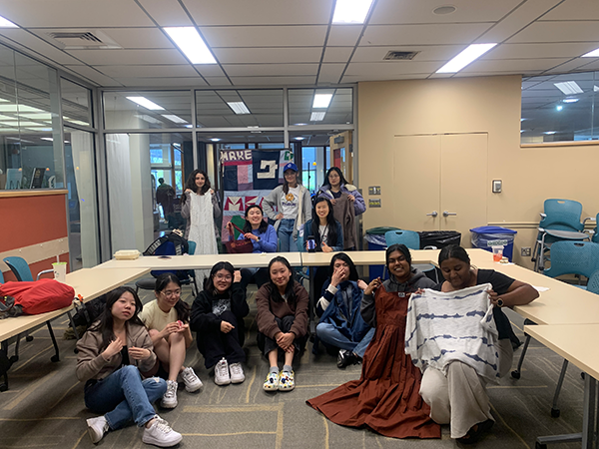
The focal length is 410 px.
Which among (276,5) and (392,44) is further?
(392,44)

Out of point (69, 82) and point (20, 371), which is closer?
point (20, 371)

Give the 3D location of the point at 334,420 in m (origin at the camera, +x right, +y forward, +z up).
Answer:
(0.21, 2.40, -1.16)

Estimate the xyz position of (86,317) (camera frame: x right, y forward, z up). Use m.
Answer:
(-1.70, 3.24, -0.74)

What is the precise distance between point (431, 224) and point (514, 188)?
4.29 feet

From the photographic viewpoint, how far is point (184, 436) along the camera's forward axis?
231 cm

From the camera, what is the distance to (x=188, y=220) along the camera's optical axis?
17.4 ft

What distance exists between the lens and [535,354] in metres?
3.32

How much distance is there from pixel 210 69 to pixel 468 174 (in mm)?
3915

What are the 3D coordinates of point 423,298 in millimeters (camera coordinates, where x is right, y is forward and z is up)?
(752, 2463, -450)

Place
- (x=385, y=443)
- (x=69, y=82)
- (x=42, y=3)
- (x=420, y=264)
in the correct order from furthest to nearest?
(x=69, y=82) → (x=420, y=264) → (x=42, y=3) → (x=385, y=443)

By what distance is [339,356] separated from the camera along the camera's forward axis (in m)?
3.19

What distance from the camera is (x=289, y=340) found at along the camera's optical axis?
3.07m

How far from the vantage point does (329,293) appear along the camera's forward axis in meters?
3.36

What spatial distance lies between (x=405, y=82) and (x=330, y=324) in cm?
407

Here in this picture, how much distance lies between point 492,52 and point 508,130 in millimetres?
1583

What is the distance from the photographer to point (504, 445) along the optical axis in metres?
2.17

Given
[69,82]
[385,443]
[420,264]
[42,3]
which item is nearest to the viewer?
[385,443]

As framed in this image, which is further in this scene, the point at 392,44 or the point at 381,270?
the point at 381,270

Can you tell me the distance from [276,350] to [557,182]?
5.12m

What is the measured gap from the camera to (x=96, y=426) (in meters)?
2.26

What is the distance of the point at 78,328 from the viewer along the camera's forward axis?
3.90 meters

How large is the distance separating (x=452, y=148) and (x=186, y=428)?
5176 mm
